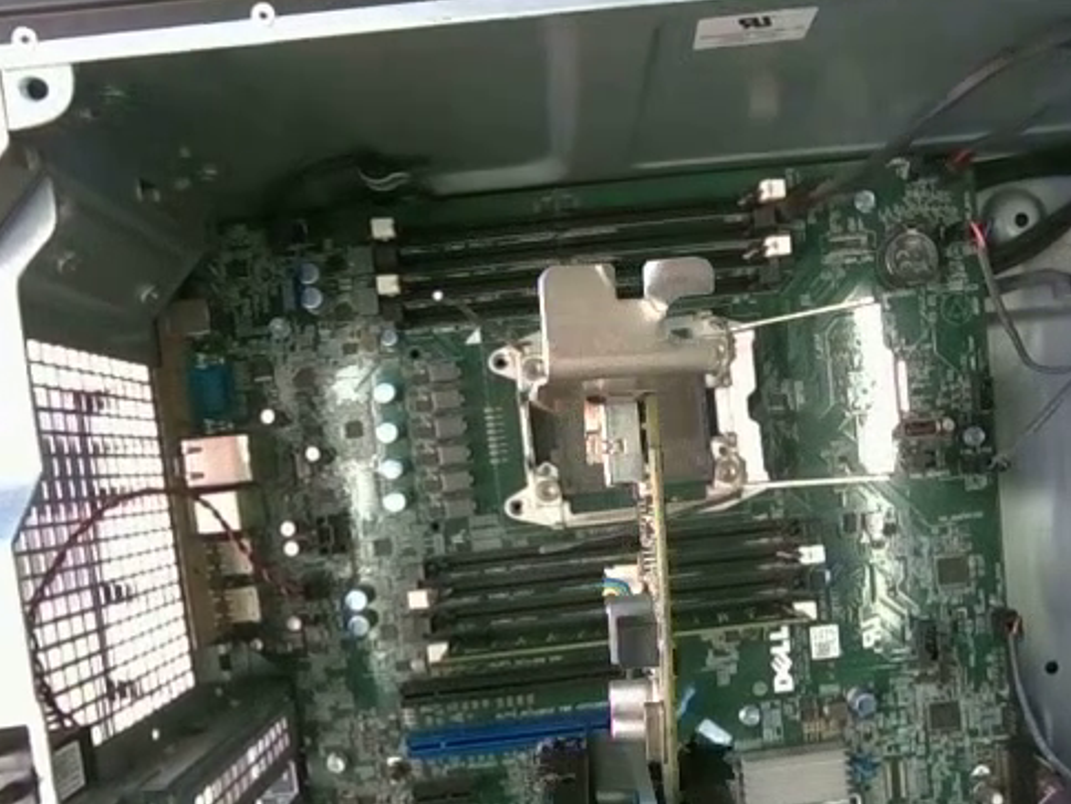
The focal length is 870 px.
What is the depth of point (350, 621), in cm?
33.1
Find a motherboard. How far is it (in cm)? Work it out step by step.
Pixel: (448, 550)
Edge pixels: (202, 558), (996, 501)
Apparent span = sqrt((996 - 202)^2 + (558 - 501)^2) = 796 px
Physical span ≈ 30.5 cm
Depth = focal length * physical span / apparent span = 870 * 30.5 / 796 = 33.3 cm
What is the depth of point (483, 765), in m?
0.344
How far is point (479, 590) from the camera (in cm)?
33.6
